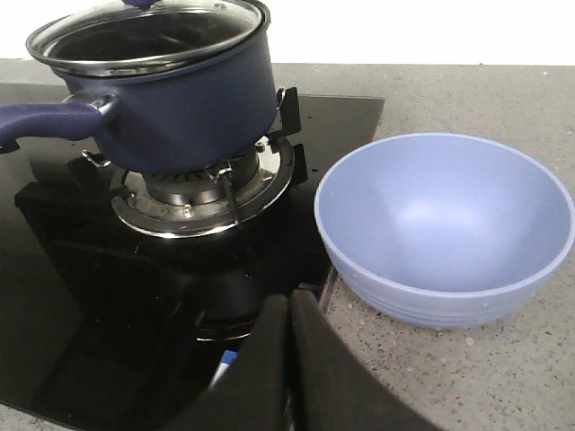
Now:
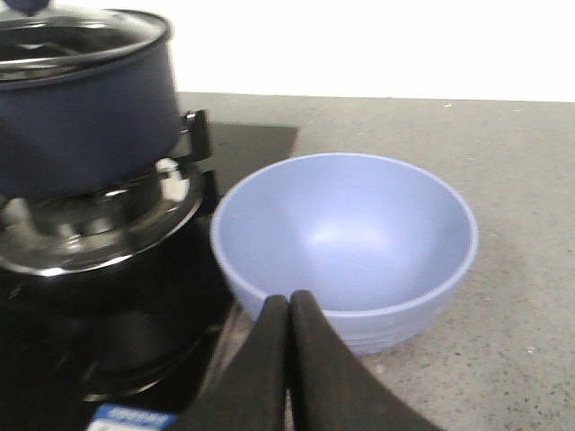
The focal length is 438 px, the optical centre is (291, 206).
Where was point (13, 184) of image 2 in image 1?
[137, 163]
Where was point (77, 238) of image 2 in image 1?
[188, 207]
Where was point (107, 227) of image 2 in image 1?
[213, 198]
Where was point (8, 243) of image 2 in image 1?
[131, 209]
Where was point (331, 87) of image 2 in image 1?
[418, 54]
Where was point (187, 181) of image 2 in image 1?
[278, 154]
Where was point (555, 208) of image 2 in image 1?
out of view
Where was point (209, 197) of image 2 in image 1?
[299, 169]
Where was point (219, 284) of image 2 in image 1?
[314, 254]
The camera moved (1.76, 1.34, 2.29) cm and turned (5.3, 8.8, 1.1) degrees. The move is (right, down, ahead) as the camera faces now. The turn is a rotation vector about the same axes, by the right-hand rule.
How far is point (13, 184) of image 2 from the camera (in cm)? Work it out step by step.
Same point in image 1: (137, 163)
Lens distortion: small
Corrected for the turn = (137, 163) rotated by (-5.3, -8.8, -1.1) degrees = (57, 206)
Disparity in x = 57 − 13 = 44 px
Pixels from centre = 57 − 291 = -234 px
Depth = (focal length × move right − pixels from centre × move ahead) ÷ disparity = (438 × 1.76 − (-234) × 2.29) ÷ 44 = (770.88 − (-535.86)) ÷ 44 = 1306.74 ÷ 44 = 29.7 cm
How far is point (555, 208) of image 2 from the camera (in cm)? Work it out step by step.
Same point in image 1: out of view, so can't triangulate
Estimated depth ≈ 37.4 cm
